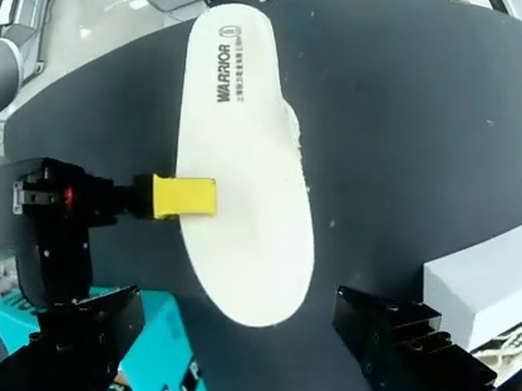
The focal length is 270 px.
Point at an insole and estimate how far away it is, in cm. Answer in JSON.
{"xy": [242, 169], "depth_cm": 16.8}
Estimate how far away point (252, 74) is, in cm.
17.1
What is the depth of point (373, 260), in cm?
31.4
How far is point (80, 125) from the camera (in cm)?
37.5
